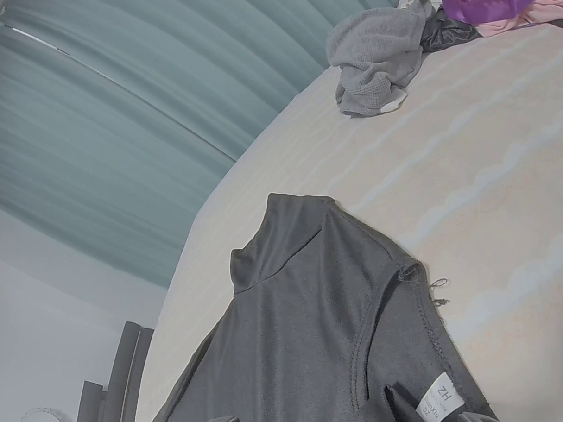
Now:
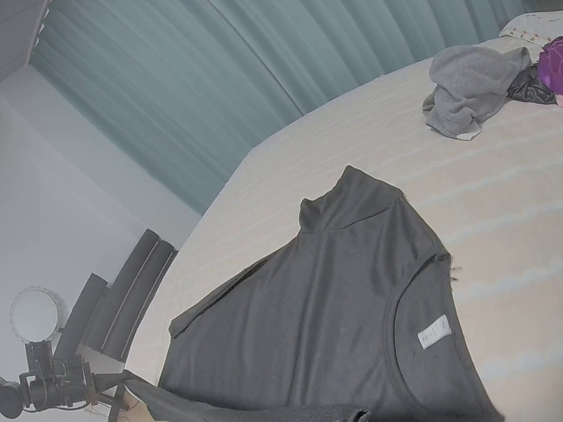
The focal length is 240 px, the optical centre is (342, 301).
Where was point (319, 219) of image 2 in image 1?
[253, 269]
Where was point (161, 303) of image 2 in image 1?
[144, 403]
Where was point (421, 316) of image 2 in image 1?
[407, 380]
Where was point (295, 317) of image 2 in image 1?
[248, 410]
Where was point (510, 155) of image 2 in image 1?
[453, 102]
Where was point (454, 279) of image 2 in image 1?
[441, 302]
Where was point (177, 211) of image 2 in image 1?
[151, 295]
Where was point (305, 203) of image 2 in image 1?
[235, 254]
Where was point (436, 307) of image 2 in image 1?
[426, 360]
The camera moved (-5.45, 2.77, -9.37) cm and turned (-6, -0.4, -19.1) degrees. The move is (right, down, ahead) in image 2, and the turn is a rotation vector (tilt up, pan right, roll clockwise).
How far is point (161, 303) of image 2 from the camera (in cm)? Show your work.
Match in image 1: (144, 403)
Lens distortion: too large to triangulate
Depth by eye ≈ 70.7 cm
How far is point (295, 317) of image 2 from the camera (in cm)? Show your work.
Match in image 1: (248, 410)
Lens distortion: too large to triangulate
Depth by eye ≈ 32.0 cm
